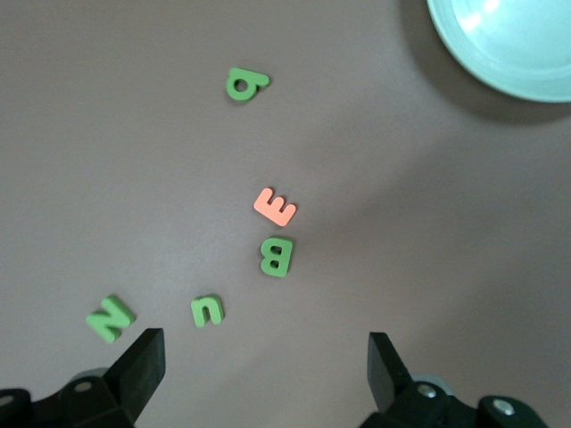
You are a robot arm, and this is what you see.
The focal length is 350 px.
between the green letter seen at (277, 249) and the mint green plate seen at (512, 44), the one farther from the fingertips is the mint green plate.
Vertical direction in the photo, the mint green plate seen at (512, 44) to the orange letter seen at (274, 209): down.
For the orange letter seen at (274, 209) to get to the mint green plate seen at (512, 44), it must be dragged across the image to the right.
